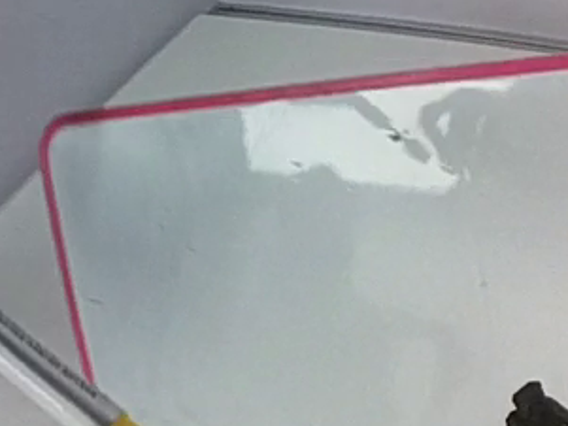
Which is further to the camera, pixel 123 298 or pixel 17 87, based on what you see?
pixel 17 87

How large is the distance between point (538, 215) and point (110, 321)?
21.9 centimetres

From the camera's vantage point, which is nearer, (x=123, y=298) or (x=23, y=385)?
(x=23, y=385)

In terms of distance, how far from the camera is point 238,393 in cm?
31.3

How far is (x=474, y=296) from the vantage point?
25.4 cm

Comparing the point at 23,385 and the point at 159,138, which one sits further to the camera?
the point at 159,138

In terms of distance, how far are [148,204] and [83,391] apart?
185mm

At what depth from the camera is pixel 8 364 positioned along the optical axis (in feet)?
0.40

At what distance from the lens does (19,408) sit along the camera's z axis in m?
0.53

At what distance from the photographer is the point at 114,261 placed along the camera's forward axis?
1.053 ft

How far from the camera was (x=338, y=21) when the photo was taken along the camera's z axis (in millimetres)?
778

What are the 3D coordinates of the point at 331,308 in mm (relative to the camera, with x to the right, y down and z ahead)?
(21, 41, 280)

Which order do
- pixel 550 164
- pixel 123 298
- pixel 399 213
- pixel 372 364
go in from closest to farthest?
pixel 550 164, pixel 399 213, pixel 372 364, pixel 123 298

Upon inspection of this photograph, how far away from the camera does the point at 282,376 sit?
0.985 feet

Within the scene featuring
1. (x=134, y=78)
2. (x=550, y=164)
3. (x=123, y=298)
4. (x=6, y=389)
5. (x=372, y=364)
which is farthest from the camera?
(x=134, y=78)

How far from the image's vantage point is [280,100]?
0.26m

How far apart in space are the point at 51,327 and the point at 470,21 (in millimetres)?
542

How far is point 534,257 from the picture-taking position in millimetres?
240

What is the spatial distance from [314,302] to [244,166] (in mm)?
66

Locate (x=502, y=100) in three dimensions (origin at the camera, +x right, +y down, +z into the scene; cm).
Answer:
(8.1, -4.0, 22.8)

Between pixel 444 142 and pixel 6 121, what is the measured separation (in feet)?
2.14

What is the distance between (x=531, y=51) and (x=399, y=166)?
1.443 feet

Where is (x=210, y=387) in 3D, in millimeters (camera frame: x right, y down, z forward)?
(-36, 88, 319)
